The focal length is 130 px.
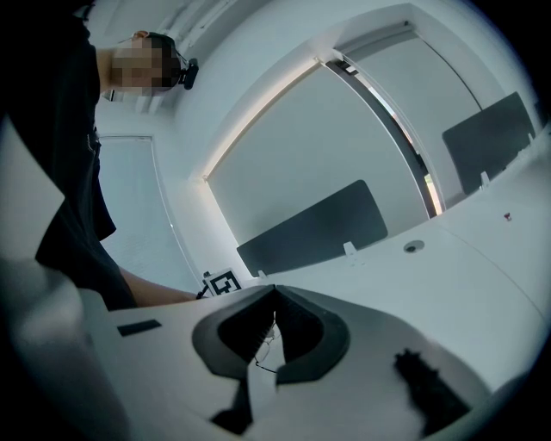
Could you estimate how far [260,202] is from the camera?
2.932 feet

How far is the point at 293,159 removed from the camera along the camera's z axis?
70.7cm

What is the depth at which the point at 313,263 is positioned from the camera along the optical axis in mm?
589

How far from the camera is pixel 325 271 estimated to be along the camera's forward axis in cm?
48.1

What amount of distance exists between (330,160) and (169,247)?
3.792ft

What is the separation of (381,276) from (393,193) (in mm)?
444

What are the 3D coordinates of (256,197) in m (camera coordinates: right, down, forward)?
(-0.133, -0.164, 0.896)

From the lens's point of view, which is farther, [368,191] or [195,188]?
[195,188]

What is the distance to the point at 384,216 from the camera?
0.537 meters

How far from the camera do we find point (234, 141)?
0.888 m

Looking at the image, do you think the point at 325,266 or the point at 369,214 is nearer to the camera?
the point at 369,214

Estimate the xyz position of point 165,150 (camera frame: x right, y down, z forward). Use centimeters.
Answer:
(-102.9, -66.2, 90.5)

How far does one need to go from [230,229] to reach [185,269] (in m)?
0.494

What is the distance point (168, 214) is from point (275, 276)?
907 millimetres

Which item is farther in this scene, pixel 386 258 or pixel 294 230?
pixel 294 230

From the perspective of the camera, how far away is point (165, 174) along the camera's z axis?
0.862 metres

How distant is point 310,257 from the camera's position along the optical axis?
0.589 meters

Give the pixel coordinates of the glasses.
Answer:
(265, 344)
